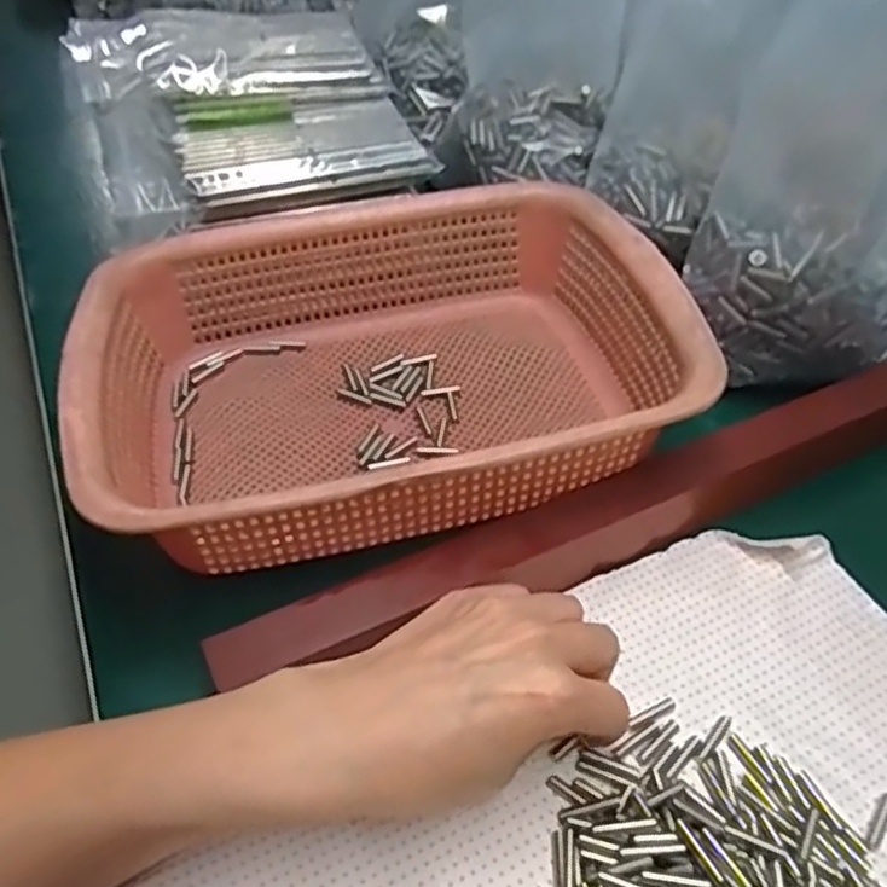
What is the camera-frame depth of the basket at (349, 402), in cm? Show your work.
Opposite edges: (58, 440), (699, 309)
Actual size parallel to the image plane ~ 35.0 cm
Size in the image = sqrt((699 - 58)**2 + (440 - 309)**2) = 654 px
Focal length ~ 810 px
Depth = focal length * actual size / size in the image = 810 * 35.0 / 654 = 43.3 cm
